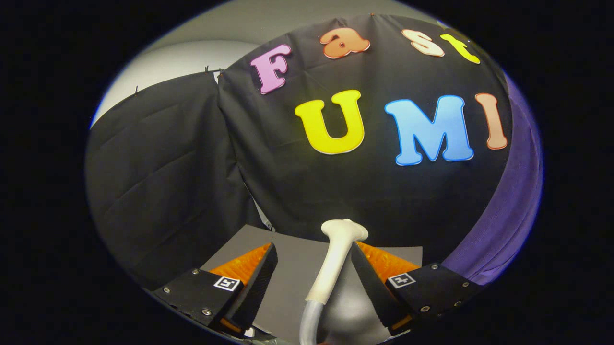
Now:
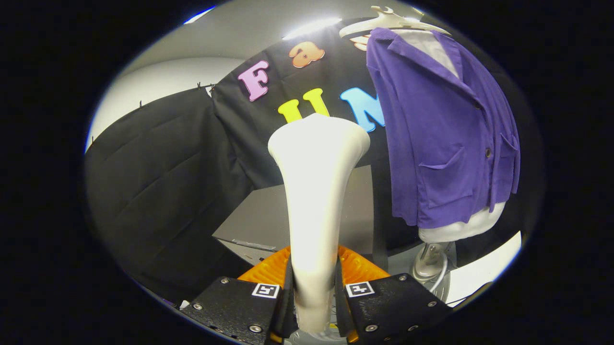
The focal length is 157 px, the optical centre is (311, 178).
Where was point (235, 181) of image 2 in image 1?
[231, 190]
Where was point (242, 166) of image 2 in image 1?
[242, 172]
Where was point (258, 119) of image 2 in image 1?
[268, 118]
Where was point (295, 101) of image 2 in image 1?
[320, 103]
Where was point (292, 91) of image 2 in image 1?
[317, 88]
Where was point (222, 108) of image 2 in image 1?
[228, 98]
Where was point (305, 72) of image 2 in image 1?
[339, 65]
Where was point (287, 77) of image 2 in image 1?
[314, 68]
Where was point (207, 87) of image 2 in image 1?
[215, 72]
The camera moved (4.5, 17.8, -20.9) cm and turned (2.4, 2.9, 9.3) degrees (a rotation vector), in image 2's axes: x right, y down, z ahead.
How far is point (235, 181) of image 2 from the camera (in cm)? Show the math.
Same point in image 1: (231, 190)
Lens distortion: too large to triangulate
Depth ≈ 106.5 cm
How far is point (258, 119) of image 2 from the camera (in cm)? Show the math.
Same point in image 1: (268, 118)
Lens distortion: too large to triangulate
Depth ≈ 92.9 cm
